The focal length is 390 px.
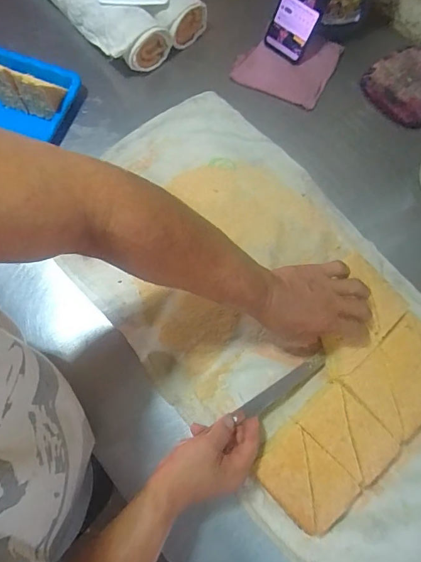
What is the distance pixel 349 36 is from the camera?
718 mm

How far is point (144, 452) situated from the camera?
0.537 m

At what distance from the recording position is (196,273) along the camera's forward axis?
1.250ft

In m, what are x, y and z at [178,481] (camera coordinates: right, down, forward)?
(-0.036, 0.220, 0.428)

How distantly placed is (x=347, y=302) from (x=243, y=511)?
0.312 metres

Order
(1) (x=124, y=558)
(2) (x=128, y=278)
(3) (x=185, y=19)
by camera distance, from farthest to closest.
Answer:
(3) (x=185, y=19), (2) (x=128, y=278), (1) (x=124, y=558)

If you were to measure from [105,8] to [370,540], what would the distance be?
3.052ft

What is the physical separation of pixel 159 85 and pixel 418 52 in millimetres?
478

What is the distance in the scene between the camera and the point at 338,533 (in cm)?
51.4

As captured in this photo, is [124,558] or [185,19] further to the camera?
[185,19]

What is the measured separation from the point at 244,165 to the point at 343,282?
282mm

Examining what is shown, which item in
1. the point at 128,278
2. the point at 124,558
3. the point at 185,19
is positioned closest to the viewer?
the point at 124,558

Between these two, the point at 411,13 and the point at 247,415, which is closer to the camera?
the point at 247,415

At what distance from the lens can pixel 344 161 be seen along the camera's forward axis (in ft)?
2.152

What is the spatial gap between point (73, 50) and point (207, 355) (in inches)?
26.36

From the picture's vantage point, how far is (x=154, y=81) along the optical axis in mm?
724

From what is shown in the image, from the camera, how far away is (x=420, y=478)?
538 millimetres

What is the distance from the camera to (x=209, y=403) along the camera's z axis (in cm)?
54.6

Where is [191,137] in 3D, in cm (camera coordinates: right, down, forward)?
(-3.4, -25.2, 66.8)

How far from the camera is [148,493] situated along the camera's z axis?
0.426m

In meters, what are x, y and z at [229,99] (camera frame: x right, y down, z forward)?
(0.034, -0.331, 0.697)

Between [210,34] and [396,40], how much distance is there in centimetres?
34.9

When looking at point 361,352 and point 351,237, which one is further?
point 351,237
